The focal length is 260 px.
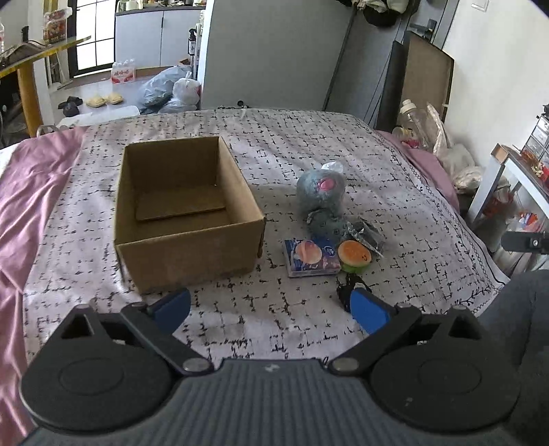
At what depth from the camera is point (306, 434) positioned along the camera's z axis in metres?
0.038

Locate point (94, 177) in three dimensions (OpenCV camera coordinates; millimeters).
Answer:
(-363, -106, 428)

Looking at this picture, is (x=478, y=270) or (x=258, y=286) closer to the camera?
(x=258, y=286)

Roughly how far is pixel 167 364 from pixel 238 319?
0.236m

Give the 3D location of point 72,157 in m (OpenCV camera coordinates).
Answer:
(-0.480, -0.173, 0.460)

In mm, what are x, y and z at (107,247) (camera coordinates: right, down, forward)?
(-240, 27, 320)

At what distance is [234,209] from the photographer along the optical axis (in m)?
0.360

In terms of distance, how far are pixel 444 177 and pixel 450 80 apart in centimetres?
63.9

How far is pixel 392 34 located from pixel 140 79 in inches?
88.00

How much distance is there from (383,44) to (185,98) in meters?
1.303

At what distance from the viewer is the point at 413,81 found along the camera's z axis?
78.8 centimetres

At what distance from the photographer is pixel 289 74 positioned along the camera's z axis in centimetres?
154.3

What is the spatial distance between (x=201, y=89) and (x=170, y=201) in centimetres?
140.7

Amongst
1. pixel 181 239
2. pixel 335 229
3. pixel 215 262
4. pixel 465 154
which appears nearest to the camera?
pixel 181 239

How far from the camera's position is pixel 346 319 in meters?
0.317

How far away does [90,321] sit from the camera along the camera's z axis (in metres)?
0.068

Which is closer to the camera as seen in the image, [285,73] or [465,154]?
[465,154]

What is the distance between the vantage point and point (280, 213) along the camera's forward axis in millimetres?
435

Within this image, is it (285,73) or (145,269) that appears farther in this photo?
(285,73)

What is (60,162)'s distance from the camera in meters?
0.444

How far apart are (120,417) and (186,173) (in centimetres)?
41.2

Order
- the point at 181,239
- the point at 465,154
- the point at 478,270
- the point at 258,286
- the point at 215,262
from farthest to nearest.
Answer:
the point at 465,154
the point at 478,270
the point at 258,286
the point at 215,262
the point at 181,239

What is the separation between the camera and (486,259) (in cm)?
45.4
